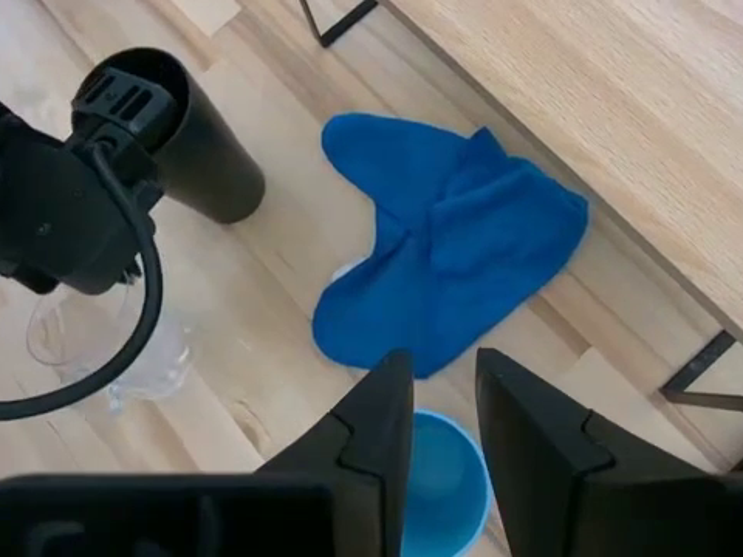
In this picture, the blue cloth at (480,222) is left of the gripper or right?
right
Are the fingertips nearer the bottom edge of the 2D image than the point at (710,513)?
no
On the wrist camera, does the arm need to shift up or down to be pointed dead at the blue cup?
down
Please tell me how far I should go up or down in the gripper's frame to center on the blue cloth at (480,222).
down: 3.1 centimeters
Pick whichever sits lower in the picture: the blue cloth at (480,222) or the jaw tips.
the jaw tips
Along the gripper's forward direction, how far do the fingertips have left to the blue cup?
about 17.0 centimeters
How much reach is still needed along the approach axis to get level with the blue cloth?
about 25.8 centimeters
